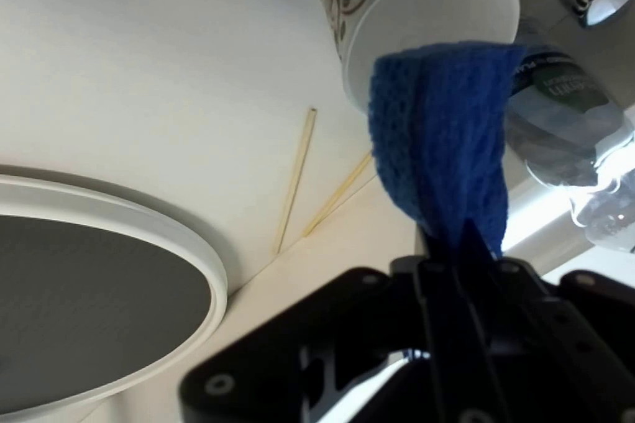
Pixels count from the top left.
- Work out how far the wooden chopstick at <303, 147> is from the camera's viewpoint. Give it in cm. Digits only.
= 40.0
